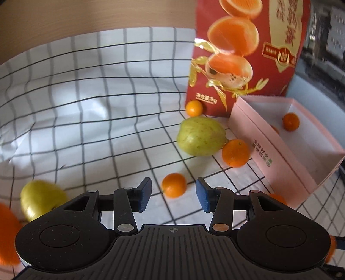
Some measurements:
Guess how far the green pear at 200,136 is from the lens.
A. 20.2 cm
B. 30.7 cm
A
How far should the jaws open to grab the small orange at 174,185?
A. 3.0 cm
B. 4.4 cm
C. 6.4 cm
A
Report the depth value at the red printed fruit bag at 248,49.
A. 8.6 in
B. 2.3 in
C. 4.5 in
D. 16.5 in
A
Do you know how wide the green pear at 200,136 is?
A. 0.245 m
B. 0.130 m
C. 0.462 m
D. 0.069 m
D
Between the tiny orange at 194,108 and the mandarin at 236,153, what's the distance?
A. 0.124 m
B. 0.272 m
A
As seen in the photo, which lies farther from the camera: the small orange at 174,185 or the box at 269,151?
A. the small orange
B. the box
B
